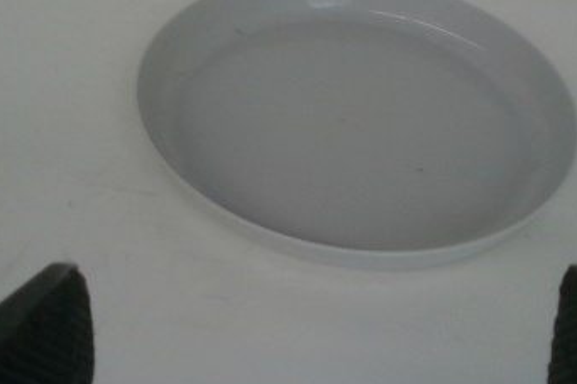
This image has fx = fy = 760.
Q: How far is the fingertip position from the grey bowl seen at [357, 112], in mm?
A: 217 mm
